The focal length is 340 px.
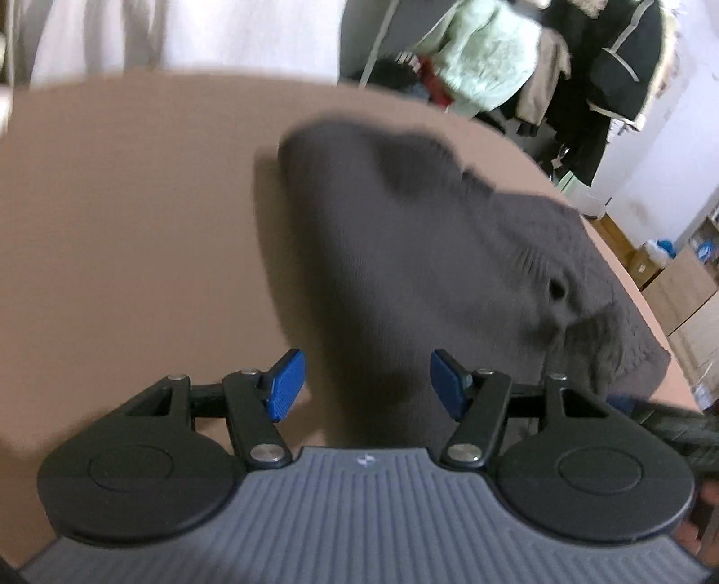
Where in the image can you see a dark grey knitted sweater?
(405, 252)

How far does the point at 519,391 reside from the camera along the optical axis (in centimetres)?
9.0

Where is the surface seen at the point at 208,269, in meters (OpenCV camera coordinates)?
(-0.109, -0.014, 0.212)

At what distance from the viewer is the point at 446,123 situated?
577mm

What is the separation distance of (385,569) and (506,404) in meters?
0.057

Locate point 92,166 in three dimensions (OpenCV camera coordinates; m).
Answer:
(-0.274, -0.124, 0.231)

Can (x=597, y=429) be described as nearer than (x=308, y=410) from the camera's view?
Yes

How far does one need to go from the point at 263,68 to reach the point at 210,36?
143 mm

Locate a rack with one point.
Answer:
(562, 68)

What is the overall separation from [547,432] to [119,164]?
0.372 metres

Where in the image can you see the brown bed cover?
(126, 234)

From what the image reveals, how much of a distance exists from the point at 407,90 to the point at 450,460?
3.786ft

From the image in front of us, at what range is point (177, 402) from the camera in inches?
3.04

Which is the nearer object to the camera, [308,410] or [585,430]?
[585,430]

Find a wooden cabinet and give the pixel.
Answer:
(683, 292)

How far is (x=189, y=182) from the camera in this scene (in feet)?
0.848

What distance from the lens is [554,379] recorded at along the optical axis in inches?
3.52

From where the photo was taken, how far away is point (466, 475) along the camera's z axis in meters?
0.057

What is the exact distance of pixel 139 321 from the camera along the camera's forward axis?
0.560 ft

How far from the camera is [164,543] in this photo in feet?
0.114

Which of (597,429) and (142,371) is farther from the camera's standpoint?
(142,371)
